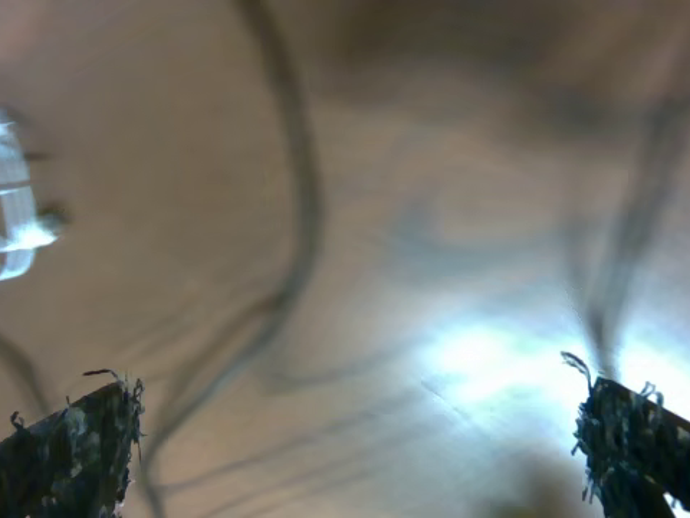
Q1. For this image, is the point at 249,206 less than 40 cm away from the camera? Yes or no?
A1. yes

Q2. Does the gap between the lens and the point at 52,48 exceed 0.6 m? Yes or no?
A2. no

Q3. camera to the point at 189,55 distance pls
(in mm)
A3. 200 mm

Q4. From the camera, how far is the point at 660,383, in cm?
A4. 16.9 cm

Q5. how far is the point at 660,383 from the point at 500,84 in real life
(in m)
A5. 0.124 m

